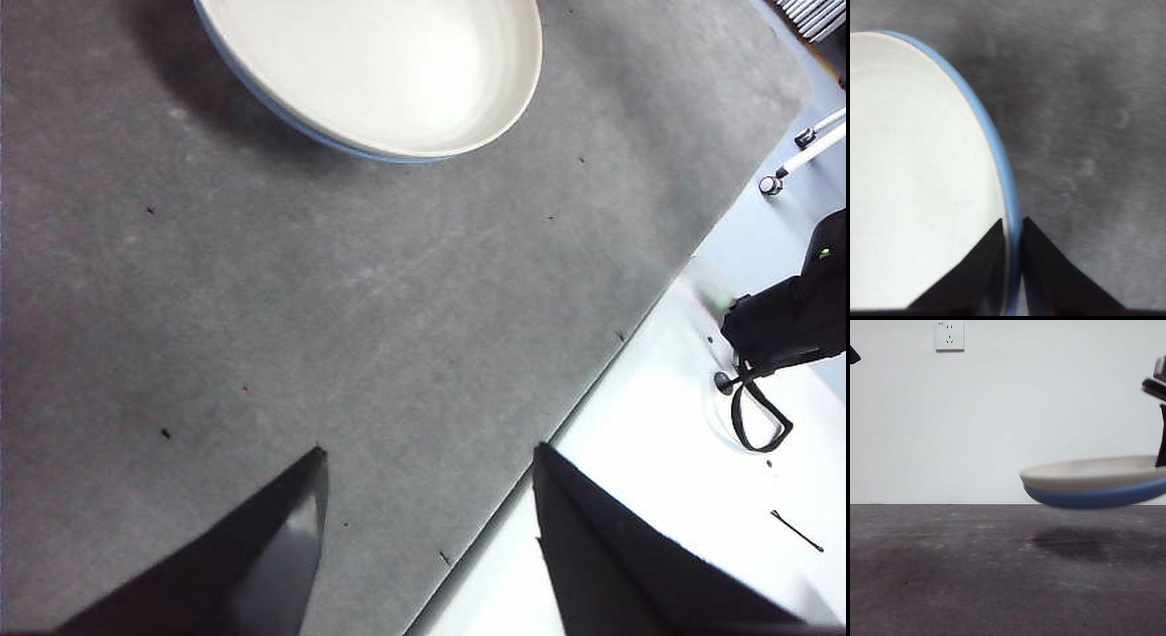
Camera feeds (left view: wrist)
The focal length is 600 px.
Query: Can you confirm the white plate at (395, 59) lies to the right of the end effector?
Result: Nope
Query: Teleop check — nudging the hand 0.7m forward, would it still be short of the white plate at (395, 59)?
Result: Nope
